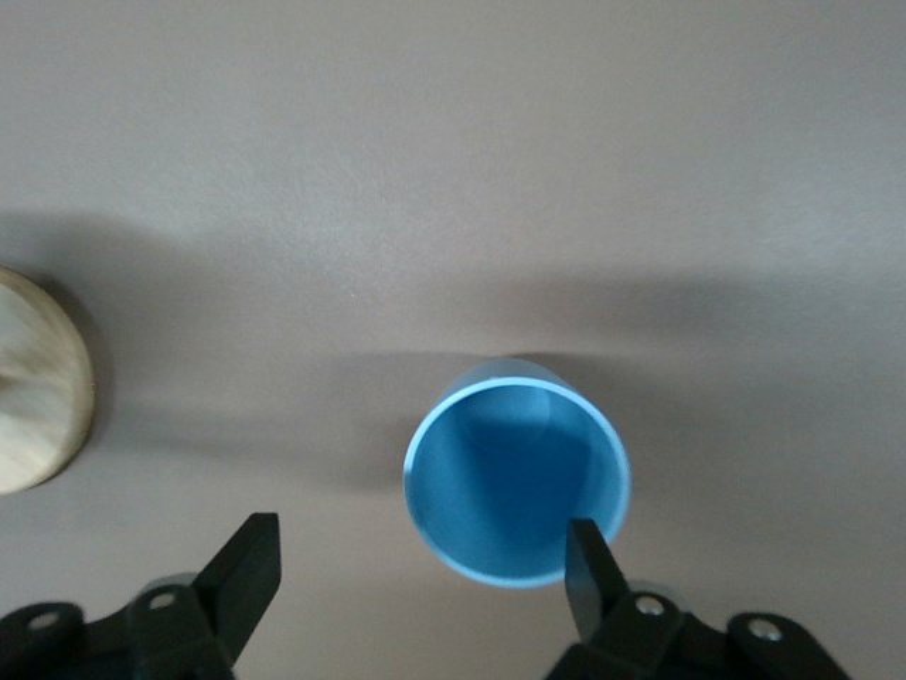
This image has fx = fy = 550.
1. Measure the gap from the fingertips to the blue cup. [millimetres]
about 136 mm
